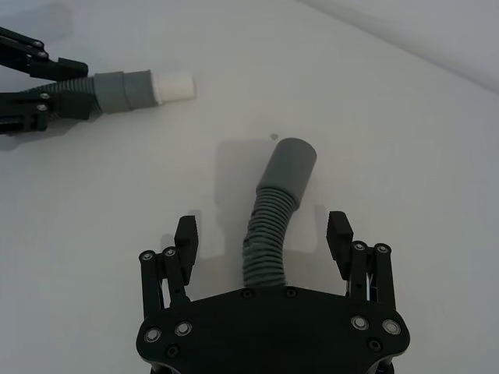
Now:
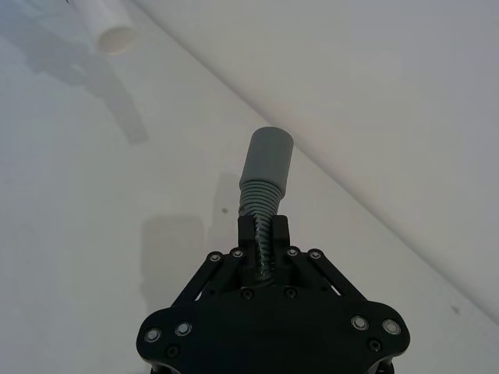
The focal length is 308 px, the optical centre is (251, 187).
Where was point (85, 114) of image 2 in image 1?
hidden
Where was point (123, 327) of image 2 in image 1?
hidden
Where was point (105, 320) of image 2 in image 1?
hidden
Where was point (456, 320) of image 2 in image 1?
out of view
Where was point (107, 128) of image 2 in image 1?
hidden
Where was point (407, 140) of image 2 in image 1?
out of view
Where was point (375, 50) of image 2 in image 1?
out of view
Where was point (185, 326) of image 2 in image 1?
on the gripper
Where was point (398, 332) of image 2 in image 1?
on the gripper
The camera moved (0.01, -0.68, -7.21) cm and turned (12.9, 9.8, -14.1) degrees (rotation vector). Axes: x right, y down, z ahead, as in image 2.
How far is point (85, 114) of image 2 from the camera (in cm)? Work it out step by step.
Same point in image 1: hidden, so can't triangulate
Depth by eye ≈ 31.8 cm
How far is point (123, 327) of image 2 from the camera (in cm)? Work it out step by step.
Same point in image 1: hidden, so can't triangulate
Depth by eye ≈ 21.6 cm
